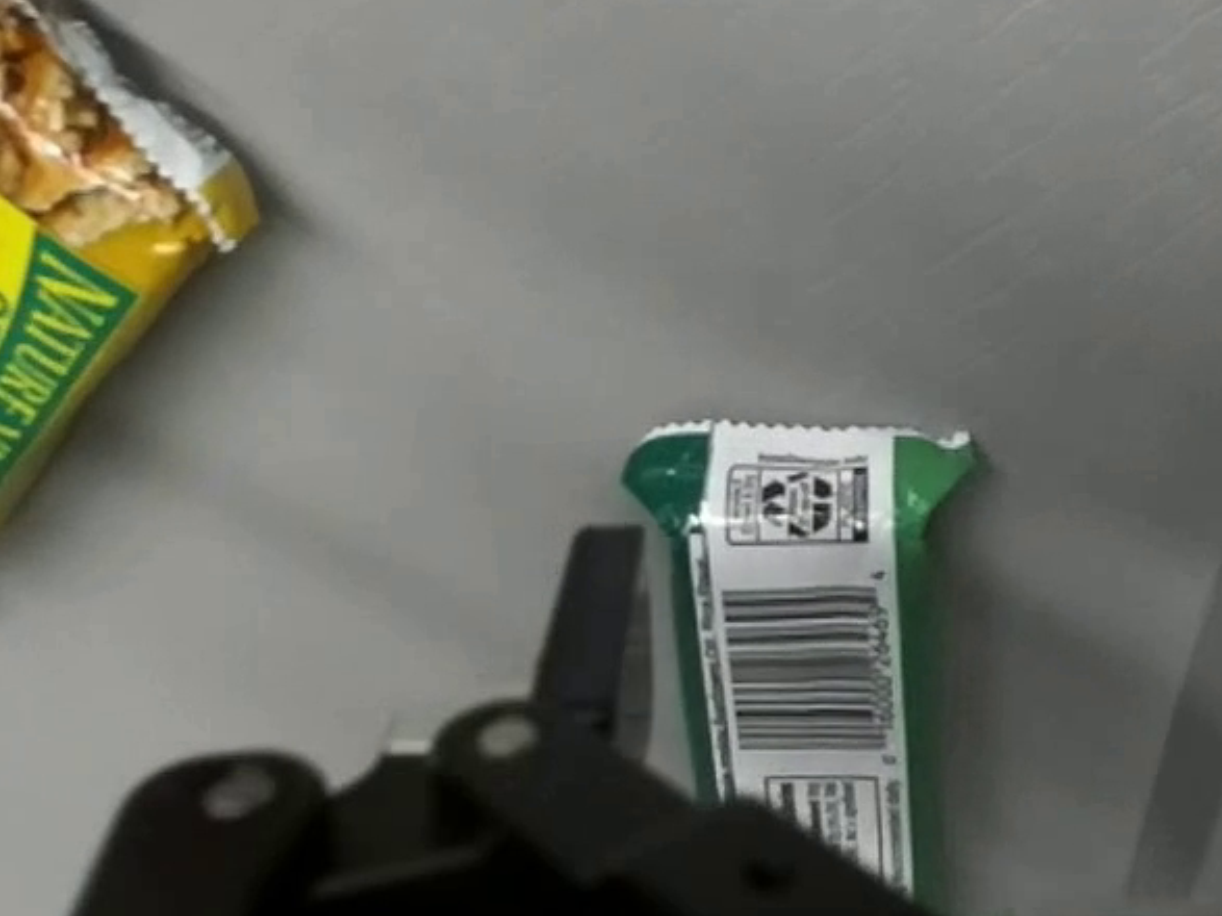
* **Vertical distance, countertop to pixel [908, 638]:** 2.3 cm.
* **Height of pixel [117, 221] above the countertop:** 2.6 cm.
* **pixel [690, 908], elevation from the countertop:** 16.1 cm.
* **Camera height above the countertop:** 22.4 cm.
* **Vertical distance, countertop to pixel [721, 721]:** 2.5 cm.
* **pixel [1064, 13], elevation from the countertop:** 0.0 cm.
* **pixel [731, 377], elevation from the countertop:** 0.0 cm.
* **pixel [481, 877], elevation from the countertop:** 14.7 cm.
